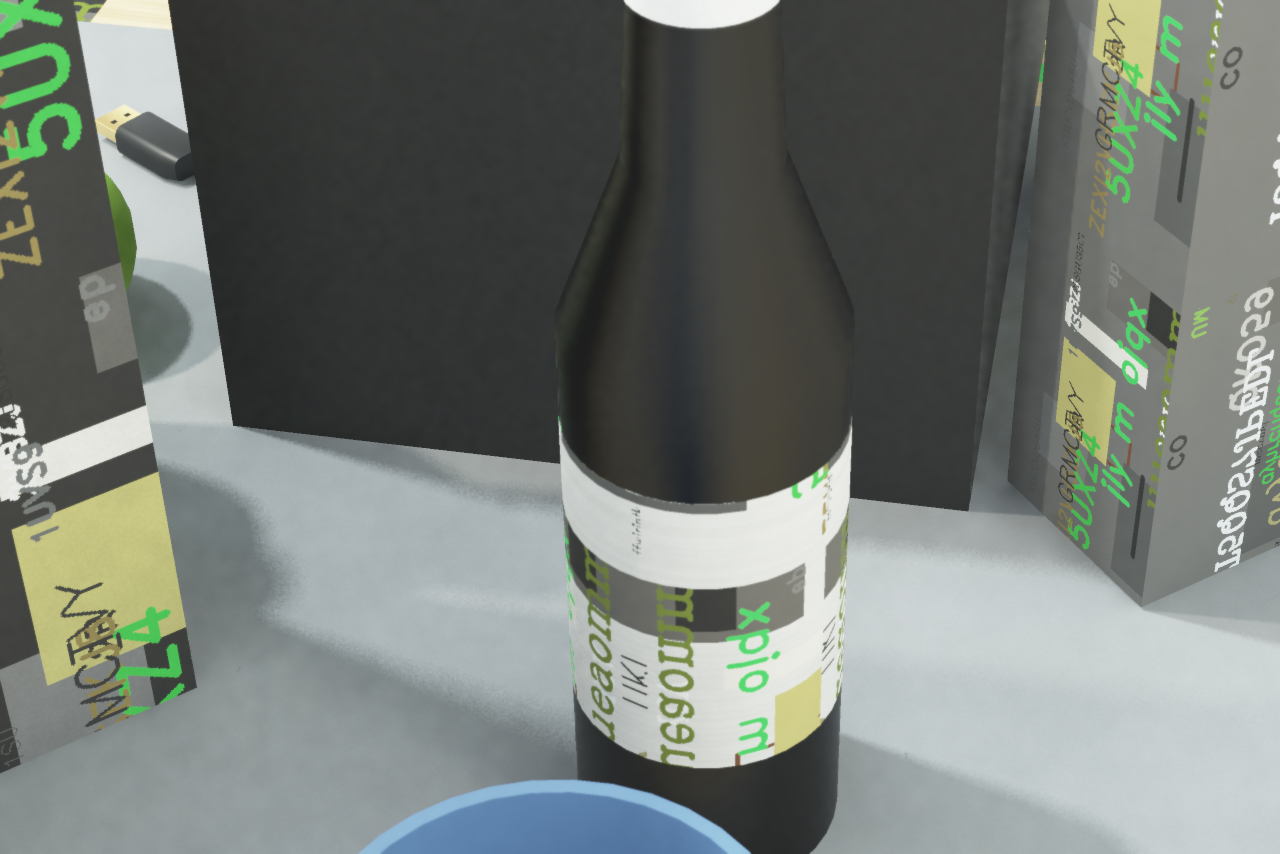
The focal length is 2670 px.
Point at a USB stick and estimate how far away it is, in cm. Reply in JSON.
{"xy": [149, 142], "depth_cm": 81.6}
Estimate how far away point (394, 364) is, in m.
0.701
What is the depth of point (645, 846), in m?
0.481
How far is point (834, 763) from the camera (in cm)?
60.1
